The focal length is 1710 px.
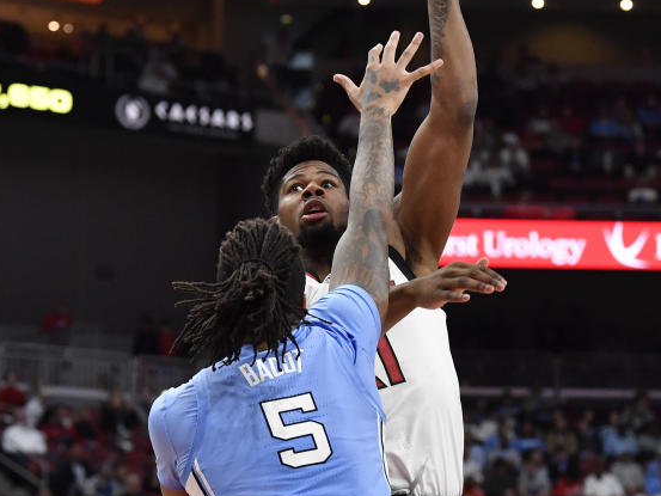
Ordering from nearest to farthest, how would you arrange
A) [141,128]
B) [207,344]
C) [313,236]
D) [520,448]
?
[207,344]
[313,236]
[520,448]
[141,128]

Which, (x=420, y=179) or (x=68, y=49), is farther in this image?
(x=68, y=49)

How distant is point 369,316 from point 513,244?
23.5 meters

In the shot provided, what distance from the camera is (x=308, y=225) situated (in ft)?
15.5

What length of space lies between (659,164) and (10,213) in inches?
469

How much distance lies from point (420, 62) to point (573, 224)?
4.48m

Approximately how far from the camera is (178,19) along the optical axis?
3481 cm

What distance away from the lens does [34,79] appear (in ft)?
93.8

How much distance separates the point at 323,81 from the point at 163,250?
469 centimetres

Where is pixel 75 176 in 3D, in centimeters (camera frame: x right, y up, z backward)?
(-490, 138, -3290)

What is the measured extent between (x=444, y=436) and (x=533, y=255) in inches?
896

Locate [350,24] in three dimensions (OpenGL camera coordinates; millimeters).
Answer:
(416, 4575, -34859)

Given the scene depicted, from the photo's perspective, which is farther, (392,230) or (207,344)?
(392,230)

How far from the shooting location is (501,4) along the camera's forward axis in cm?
3487

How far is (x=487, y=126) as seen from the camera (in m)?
30.4

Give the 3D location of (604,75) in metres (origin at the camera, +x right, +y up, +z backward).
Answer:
(5.60, 3.52, -34.84)

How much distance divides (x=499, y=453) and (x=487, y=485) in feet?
3.54

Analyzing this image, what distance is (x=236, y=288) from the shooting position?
154 inches

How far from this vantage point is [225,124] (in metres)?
30.6

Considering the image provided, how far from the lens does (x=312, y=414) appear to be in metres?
3.90

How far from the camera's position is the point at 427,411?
188 inches

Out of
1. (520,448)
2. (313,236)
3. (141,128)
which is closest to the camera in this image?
(313,236)

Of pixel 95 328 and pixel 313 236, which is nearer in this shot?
pixel 313 236
